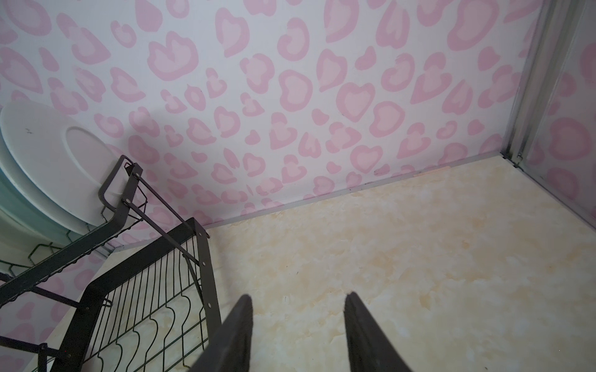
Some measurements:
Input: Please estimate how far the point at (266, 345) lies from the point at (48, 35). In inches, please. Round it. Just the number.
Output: 25
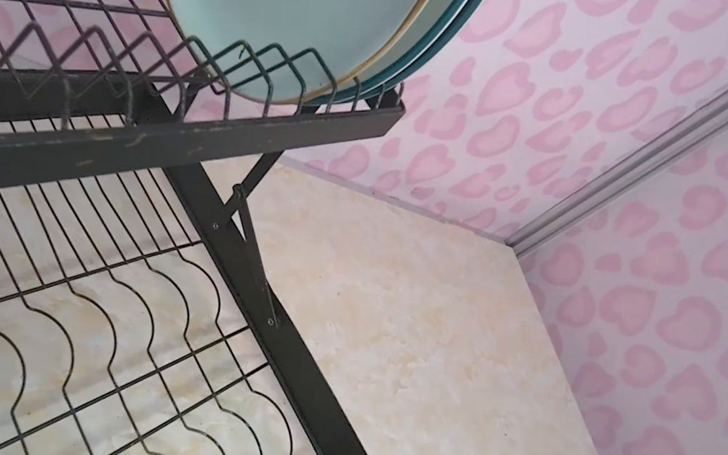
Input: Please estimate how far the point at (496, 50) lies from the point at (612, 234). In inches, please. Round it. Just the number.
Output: 16
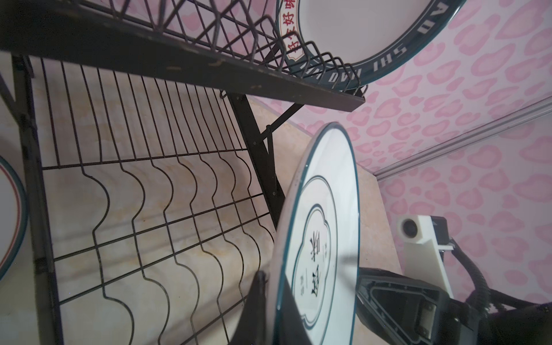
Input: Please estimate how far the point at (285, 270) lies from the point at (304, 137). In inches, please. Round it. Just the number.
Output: 21
